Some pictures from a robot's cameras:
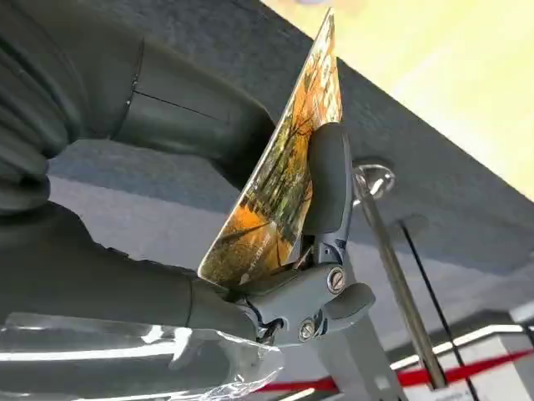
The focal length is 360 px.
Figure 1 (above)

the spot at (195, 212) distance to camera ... 163 centimeters
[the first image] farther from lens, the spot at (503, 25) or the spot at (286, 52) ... the spot at (286, 52)
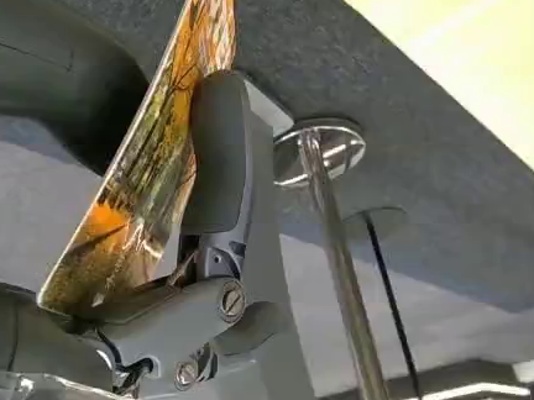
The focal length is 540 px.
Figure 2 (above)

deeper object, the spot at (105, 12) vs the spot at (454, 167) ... the spot at (454, 167)
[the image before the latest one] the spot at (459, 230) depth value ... 234 centimeters
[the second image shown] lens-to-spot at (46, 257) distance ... 201 centimeters
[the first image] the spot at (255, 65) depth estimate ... 110 centimeters
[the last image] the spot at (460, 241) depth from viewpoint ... 260 centimeters
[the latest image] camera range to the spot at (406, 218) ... 229 centimeters
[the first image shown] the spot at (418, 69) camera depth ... 27 centimeters
